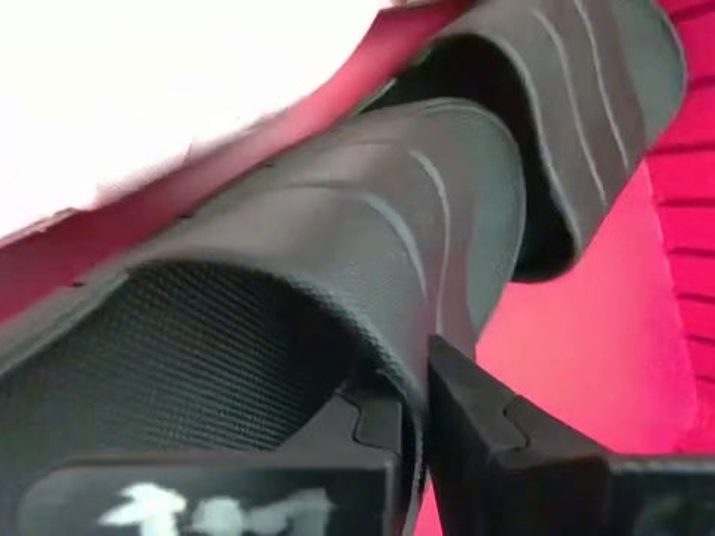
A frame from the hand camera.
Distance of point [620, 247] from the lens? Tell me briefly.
Approximately 28.4 centimetres.
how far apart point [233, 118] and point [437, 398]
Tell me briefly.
My estimate is 9.1 centimetres.
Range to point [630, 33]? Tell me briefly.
19.9 centimetres or so.
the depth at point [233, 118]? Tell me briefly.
I'd say 12.9 centimetres.
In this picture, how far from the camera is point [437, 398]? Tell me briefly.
8.0 centimetres.
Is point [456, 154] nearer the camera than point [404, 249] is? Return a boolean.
False
